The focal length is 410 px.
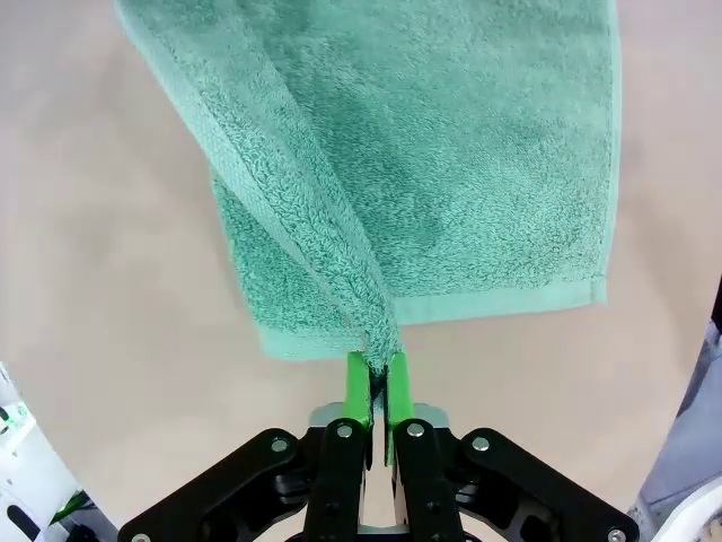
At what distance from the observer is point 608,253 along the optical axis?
214mm

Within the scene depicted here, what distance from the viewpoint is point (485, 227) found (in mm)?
208

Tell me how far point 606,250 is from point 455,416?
147mm

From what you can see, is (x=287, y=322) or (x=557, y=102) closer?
(x=557, y=102)

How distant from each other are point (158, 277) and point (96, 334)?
0.254 ft

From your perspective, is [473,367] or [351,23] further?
[473,367]

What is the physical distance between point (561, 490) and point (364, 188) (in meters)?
0.158

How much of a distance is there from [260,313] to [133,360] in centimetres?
10.7

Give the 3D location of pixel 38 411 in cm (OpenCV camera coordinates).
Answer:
(-30.1, 12.2, 27.9)

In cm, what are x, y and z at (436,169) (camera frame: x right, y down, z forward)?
(3.6, -5.4, 19.5)

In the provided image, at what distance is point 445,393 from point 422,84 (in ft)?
0.608

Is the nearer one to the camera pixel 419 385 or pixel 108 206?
pixel 108 206

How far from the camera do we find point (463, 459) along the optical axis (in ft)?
0.326

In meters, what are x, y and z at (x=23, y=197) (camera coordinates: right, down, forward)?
(-0.224, -0.055, 0.198)

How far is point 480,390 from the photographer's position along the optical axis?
10.02 inches

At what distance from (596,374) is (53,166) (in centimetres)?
38.4

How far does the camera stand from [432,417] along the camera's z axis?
120 mm

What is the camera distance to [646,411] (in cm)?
27.2

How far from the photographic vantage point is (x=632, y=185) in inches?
7.74

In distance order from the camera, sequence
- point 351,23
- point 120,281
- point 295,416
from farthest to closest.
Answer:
point 295,416, point 120,281, point 351,23

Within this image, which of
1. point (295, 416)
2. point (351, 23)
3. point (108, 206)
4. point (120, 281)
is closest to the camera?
point (351, 23)

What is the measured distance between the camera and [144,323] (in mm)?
235

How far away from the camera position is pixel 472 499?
0.100 metres
